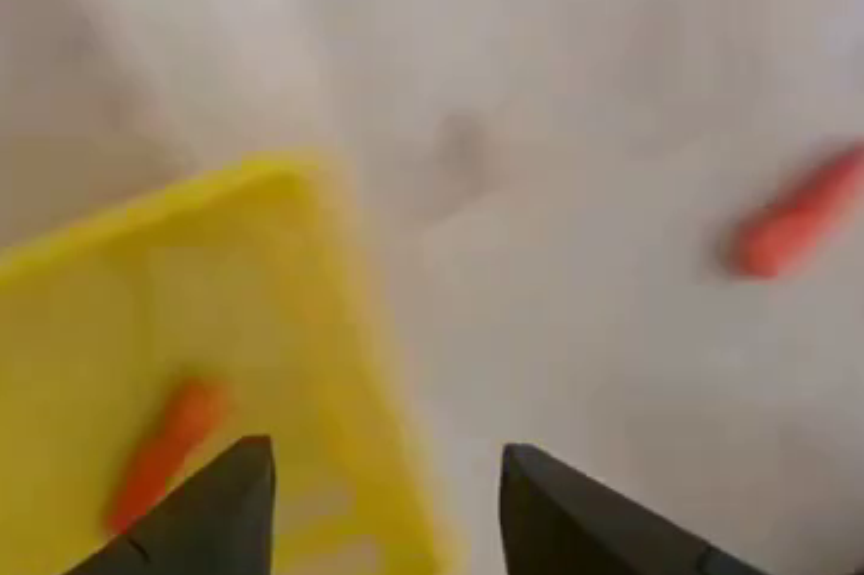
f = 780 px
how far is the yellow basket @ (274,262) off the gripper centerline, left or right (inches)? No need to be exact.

Left: 1 inch.

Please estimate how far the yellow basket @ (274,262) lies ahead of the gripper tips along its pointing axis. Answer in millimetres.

Approx. 103 millimetres.

